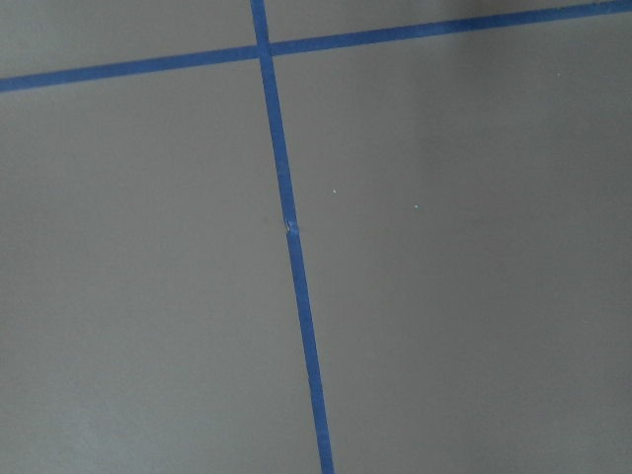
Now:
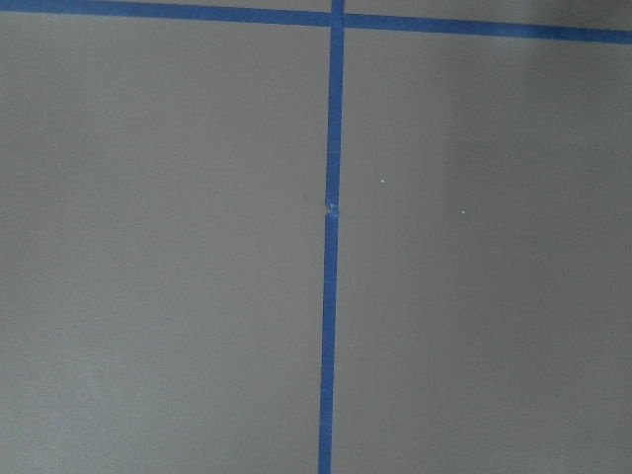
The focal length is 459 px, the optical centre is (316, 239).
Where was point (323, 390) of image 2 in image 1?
[314, 401]
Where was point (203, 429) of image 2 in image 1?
[205, 460]
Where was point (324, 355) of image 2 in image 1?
[309, 367]
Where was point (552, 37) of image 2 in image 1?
[469, 29]
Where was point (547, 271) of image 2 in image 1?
[507, 249]
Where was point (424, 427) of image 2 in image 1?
[418, 420]
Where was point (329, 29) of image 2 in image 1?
[258, 60]
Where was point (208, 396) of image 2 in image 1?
[204, 427]
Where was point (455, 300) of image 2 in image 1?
[425, 292]
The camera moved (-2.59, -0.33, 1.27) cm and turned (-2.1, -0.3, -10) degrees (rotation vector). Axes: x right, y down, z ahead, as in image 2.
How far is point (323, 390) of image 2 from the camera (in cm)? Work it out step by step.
Same point in image 1: (314, 401)
Lens distortion: small
With the camera's turn undone = (314, 401) rotated by (2.1, 0.3, 10) degrees = (290, 380)
Parallax in x = 290 - 323 = -33 px
Pixels from centre = 290 - 316 = -26 px
Depth = (focal length · move right - pixels from centre · move ahead) / parallax = (459 · (-2.59) - (-26) · 1.27) / (-33) = (-1188.81 - (-33.02)) / (-33) = -1155.79 / (-33) = 35.0 cm
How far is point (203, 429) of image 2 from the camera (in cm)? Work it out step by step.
Same point in image 1: (205, 460)
Lens distortion: small
With the camera's turn undone = (205, 460) rotated by (2.1, 0.3, 10) degrees = (175, 418)
Parallax in x = 175 - 203 = -28 px
Pixels from centre = 175 - 316 = -141 px
Depth = (focal length · move right - pixels from centre · move ahead) / parallax = (459 · (-2.59) - (-141) · 1.27) / (-28) = (-1188.81 - (-179.07)) / (-28) = -1009.74 / (-28) = 36.1 cm
